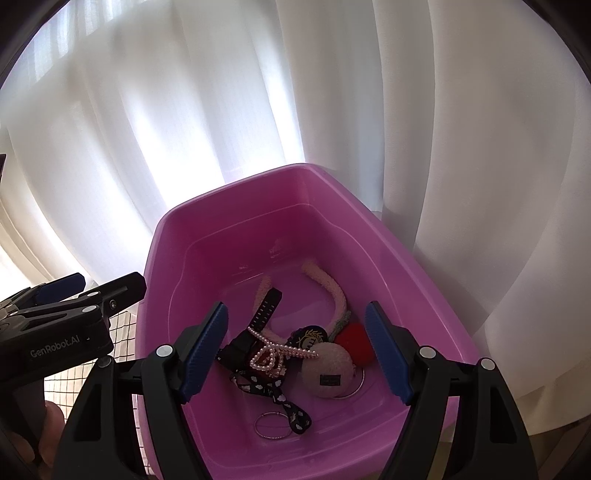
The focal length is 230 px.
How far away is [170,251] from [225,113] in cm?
20.9

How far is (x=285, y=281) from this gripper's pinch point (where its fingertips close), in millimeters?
275

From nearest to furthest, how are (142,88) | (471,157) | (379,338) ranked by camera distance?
(379,338) → (471,157) → (142,88)

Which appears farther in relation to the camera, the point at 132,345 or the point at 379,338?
the point at 132,345

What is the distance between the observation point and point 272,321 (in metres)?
0.354

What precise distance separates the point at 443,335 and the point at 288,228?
284 millimetres

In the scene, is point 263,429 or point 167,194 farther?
point 167,194

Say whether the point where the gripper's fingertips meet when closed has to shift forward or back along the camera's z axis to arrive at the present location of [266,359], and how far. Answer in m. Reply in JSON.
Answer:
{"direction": "forward", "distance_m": 0.132}

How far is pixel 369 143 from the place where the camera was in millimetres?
282

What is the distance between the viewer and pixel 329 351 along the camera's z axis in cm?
25.5

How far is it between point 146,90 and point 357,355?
1.560 ft

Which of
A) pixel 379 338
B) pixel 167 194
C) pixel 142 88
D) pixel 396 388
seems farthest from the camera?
pixel 167 194

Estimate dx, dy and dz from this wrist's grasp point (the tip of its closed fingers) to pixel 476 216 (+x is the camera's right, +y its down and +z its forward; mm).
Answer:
(138, -63, 4)

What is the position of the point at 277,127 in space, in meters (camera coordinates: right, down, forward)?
(-0.028, -0.185, 0.305)

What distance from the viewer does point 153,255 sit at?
0.775ft

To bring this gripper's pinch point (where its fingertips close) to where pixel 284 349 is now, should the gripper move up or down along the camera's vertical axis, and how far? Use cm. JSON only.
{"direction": "down", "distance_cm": 8.5}

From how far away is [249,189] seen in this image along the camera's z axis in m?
0.316

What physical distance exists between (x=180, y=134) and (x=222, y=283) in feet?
0.877

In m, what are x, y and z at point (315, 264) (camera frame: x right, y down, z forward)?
(0.033, 0.024, 0.400)

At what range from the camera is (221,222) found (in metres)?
0.332

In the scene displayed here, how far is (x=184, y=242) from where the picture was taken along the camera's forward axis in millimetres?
319

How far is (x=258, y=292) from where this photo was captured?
1.222 ft

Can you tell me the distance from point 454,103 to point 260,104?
0.255 m

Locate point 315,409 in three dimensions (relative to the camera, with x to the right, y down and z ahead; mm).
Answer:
(25, 214, 253)

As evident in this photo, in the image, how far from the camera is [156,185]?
0.981ft

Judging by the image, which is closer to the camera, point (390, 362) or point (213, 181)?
point (390, 362)
